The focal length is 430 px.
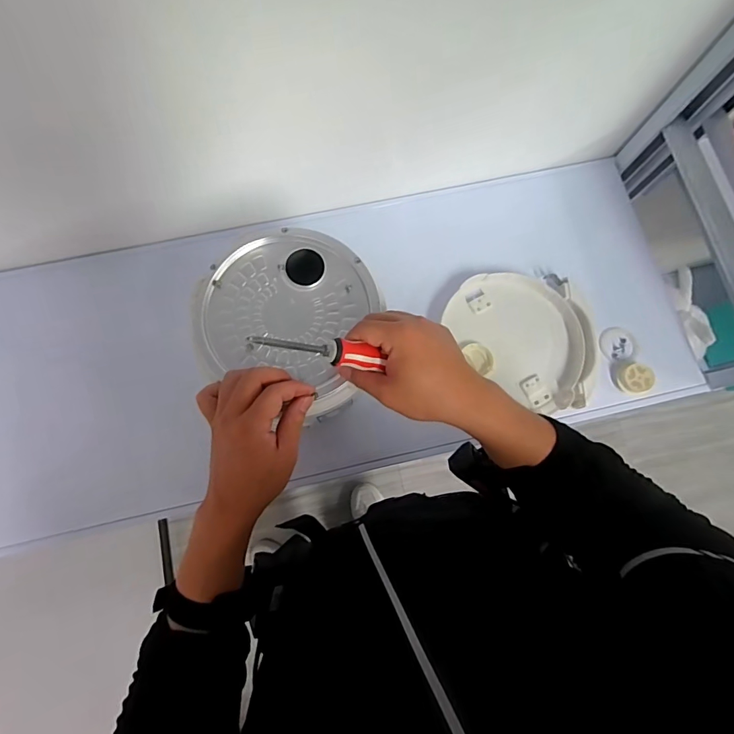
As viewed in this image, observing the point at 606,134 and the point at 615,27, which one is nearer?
the point at 615,27

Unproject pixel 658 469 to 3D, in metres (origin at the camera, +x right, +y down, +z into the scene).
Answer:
(1.225, 0.434, 1.875)

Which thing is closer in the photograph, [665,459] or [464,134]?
[464,134]

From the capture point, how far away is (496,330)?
25.47 inches

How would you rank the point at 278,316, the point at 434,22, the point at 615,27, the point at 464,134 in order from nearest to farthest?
the point at 278,316 < the point at 615,27 < the point at 434,22 < the point at 464,134

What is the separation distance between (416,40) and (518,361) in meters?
0.485

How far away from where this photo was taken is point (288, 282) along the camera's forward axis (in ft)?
1.489

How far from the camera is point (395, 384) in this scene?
0.370 m

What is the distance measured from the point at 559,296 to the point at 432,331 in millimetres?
368

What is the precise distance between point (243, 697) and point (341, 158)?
29.81 inches

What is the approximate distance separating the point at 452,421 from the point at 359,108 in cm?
58.1

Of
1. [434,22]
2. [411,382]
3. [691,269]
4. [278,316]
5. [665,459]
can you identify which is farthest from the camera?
[665,459]

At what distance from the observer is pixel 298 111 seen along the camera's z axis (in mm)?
703

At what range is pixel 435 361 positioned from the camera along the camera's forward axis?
1.179 ft

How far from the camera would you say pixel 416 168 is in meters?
0.744

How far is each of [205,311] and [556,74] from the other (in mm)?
545

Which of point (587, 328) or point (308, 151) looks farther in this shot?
point (308, 151)

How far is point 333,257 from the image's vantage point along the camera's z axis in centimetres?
45.9

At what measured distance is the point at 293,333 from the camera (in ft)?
1.442

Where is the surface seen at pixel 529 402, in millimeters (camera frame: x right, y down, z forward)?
(231, 51, 627)

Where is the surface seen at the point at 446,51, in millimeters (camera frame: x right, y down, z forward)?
(112, -453, 623)

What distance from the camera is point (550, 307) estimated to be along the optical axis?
660 millimetres

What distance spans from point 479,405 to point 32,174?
713 mm
